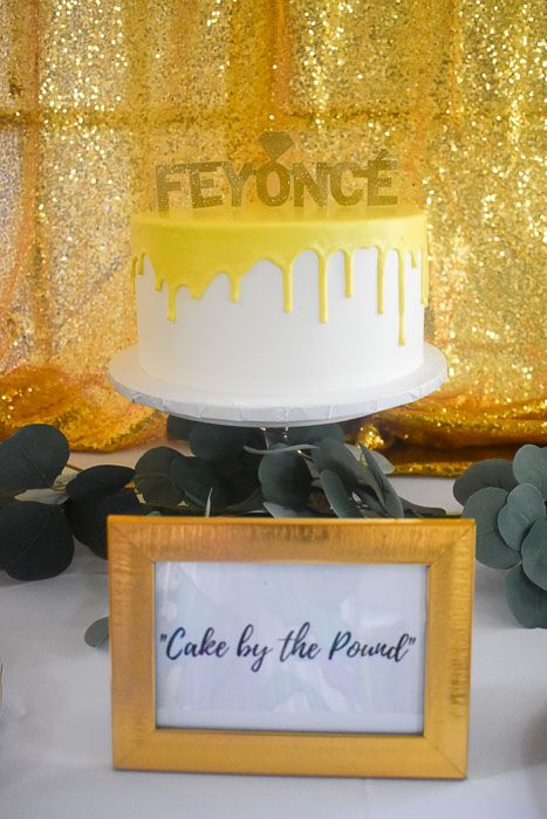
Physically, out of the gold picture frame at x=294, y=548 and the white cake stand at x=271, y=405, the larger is the white cake stand.
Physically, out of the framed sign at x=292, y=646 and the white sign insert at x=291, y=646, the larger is the framed sign.
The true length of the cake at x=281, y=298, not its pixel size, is 239 mm.
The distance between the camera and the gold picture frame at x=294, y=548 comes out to 879 mm.
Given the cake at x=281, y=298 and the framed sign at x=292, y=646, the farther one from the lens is the cake.
